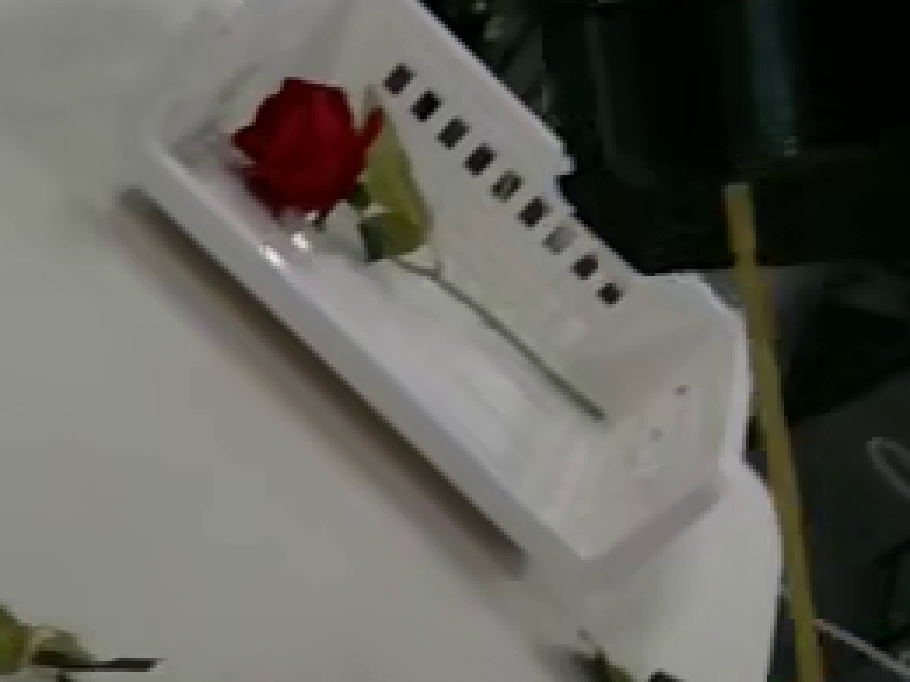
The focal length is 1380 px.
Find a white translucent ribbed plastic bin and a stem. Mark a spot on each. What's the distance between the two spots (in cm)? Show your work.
White translucent ribbed plastic bin: at (666, 379), depth ≈ 89.4 cm
Stem: at (421, 271), depth ≈ 88.7 cm
Gap in the image plane ≈ 17.5 cm
Depth gap = 89.4 − 88.7 = 0.7 cm
Straight-line distance = √(gap in the image plane² + depth gap²) = √(17.5² + 0.7²) = 17.5 cm
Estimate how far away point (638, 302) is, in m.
0.908
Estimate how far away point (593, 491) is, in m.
0.824
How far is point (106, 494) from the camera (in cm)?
57.9
